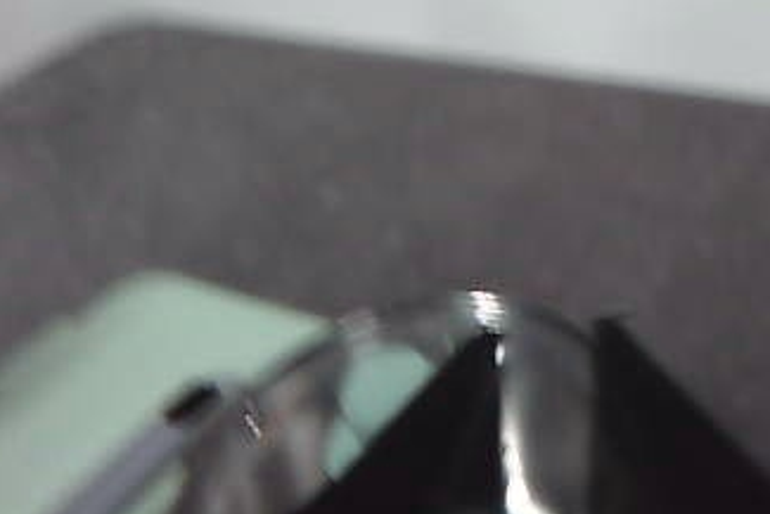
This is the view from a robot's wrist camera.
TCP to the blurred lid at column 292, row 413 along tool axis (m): 0.224
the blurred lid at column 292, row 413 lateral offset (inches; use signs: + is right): -3.7
